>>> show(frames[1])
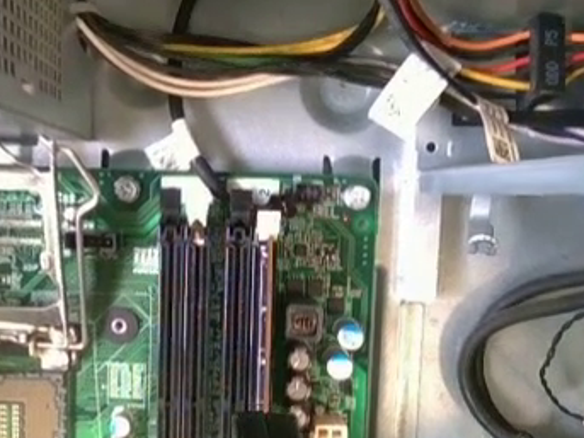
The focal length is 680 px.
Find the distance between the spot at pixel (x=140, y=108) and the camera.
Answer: 216 mm
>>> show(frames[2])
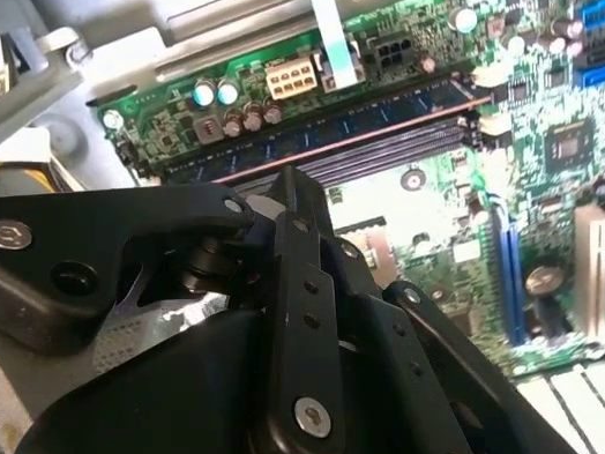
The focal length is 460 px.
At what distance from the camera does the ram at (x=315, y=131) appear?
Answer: 180 mm
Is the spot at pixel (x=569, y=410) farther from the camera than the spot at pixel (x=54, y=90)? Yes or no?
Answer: Yes
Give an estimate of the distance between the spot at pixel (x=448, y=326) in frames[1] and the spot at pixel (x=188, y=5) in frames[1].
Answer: 136 mm
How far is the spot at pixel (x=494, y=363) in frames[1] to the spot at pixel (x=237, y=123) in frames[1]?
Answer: 120 mm
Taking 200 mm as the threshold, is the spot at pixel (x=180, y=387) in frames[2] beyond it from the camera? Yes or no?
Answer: No
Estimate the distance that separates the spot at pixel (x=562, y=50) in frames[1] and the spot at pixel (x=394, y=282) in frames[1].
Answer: 85 mm
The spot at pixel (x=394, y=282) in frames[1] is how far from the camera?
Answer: 227 mm
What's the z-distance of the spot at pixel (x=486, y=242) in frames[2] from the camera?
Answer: 241 mm
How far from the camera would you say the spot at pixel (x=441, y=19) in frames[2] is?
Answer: 178 mm
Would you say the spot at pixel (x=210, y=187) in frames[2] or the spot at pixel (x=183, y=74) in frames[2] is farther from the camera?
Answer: The spot at pixel (x=183, y=74) in frames[2]
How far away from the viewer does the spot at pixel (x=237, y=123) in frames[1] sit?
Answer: 219 mm
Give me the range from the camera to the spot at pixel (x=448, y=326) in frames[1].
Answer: 234 mm
